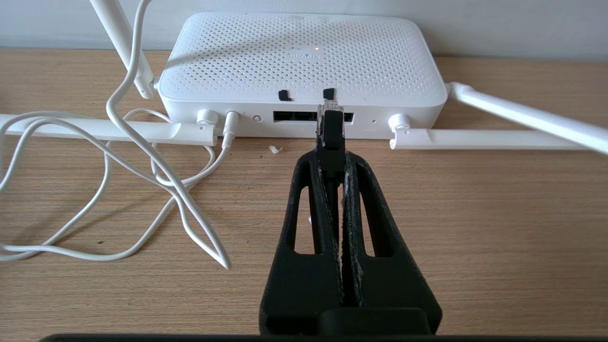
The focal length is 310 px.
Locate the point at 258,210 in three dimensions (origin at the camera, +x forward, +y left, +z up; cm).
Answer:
(19.7, 2.9, -2.2)

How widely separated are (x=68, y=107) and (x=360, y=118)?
9.22 inches

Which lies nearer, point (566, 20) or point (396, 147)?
point (396, 147)

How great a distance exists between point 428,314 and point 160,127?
18.7cm

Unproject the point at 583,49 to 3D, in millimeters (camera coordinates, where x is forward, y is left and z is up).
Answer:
(336, -308, 139)

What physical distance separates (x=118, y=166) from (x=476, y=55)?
35.8 centimetres

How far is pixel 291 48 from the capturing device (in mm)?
237

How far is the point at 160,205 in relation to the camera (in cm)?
19.7

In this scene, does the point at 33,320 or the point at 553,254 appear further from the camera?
the point at 553,254

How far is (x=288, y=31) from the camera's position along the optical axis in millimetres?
252

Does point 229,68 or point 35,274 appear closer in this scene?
point 35,274

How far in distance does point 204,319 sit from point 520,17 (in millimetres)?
382

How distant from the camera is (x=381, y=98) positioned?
0.209 metres

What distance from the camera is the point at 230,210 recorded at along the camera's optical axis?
197 mm

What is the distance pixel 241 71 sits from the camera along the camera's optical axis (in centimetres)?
21.9

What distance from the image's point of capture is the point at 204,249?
0.168 m

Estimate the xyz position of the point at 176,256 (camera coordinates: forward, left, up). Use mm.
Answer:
(177, 73, -46)

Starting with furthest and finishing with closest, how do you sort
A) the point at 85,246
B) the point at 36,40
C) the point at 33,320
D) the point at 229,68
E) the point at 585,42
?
the point at 585,42, the point at 36,40, the point at 229,68, the point at 85,246, the point at 33,320

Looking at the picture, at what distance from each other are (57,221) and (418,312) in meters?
0.215

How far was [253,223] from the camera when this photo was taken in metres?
0.191

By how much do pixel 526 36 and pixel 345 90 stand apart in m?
0.249

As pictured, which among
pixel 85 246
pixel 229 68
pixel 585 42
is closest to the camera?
pixel 85 246

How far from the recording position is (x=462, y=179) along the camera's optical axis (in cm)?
21.6
